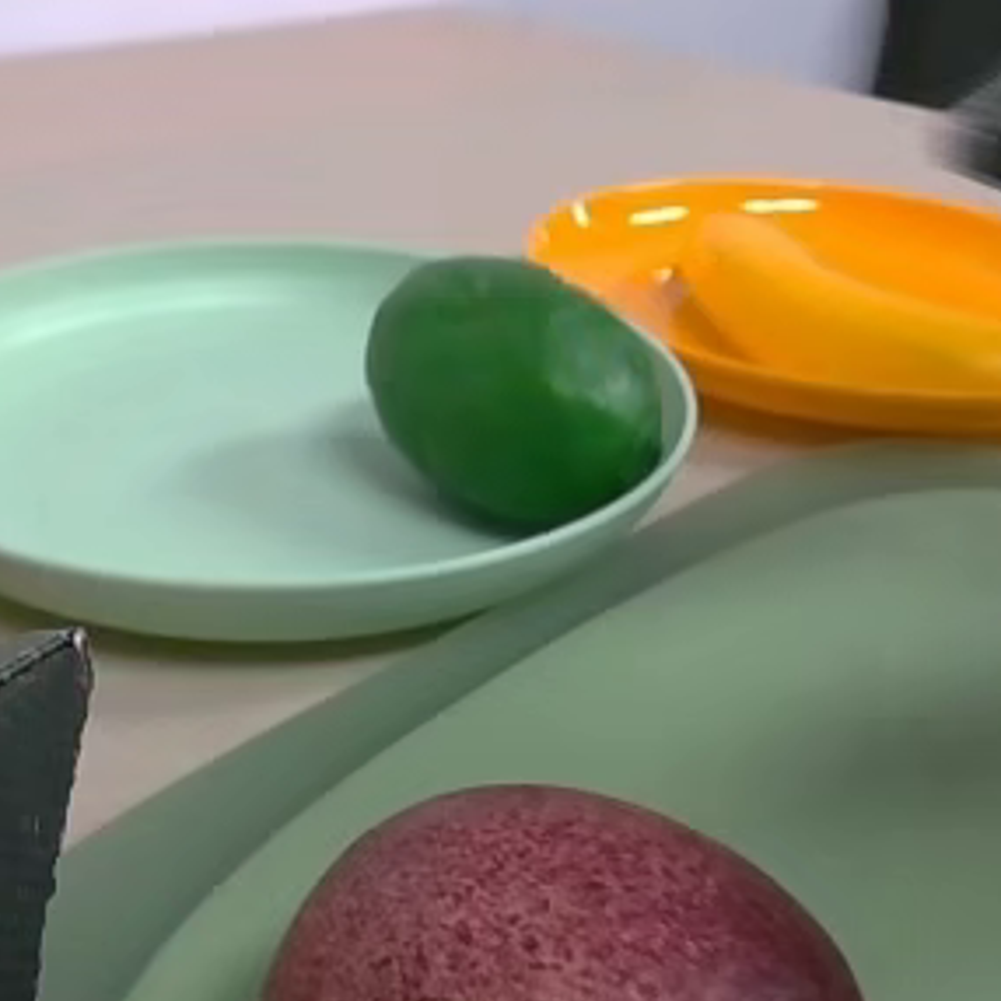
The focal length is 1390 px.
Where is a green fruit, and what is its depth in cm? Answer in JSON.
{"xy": [519, 393], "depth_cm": 29.0}
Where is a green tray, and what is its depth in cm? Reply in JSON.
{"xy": [782, 670], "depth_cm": 26.1}
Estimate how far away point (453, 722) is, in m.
0.242
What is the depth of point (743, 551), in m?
0.300
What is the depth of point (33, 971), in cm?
9.2
